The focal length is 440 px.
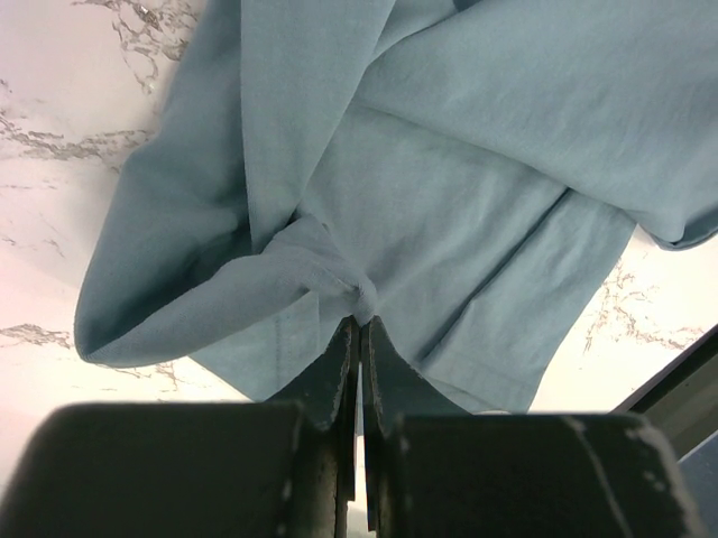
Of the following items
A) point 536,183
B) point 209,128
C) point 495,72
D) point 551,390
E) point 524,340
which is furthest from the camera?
point 551,390

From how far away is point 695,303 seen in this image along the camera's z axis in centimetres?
35.0

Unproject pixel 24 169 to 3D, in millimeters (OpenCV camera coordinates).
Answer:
(-140, -41, 178)

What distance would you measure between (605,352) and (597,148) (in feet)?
0.612

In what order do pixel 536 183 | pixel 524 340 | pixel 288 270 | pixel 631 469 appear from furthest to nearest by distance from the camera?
pixel 524 340
pixel 536 183
pixel 288 270
pixel 631 469

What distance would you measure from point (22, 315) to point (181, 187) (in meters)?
0.102

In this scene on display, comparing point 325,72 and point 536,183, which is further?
point 536,183

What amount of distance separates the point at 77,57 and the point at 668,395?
49.6cm

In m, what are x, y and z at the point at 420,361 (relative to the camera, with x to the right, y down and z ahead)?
(0.036, 0.060, 0.292)

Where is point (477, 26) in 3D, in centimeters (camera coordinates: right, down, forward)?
(4.8, -10.6, 18.9)

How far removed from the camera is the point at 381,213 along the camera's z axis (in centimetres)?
23.3

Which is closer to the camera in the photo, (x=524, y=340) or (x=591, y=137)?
(x=591, y=137)

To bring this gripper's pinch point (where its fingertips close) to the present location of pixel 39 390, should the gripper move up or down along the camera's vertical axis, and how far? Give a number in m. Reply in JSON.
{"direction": "down", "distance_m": 0.043}

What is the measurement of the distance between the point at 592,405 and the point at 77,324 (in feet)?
1.258

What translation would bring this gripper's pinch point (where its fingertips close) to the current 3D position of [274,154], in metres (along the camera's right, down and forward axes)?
(-0.035, -0.066, 0.030)

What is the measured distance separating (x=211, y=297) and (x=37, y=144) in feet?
0.327

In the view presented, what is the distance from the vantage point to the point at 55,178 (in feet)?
0.600

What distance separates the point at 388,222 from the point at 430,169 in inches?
1.38

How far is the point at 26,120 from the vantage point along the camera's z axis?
171mm

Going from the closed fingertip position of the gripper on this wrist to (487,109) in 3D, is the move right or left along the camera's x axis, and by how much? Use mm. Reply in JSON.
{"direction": "right", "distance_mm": 58}

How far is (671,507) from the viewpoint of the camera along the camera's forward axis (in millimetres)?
29

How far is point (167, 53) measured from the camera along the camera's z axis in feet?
0.571

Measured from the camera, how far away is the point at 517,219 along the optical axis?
261 millimetres

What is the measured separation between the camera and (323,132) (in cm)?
18.2

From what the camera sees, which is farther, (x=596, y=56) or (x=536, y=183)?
(x=536, y=183)

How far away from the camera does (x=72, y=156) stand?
0.181m

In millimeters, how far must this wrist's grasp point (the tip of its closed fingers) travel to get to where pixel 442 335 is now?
149
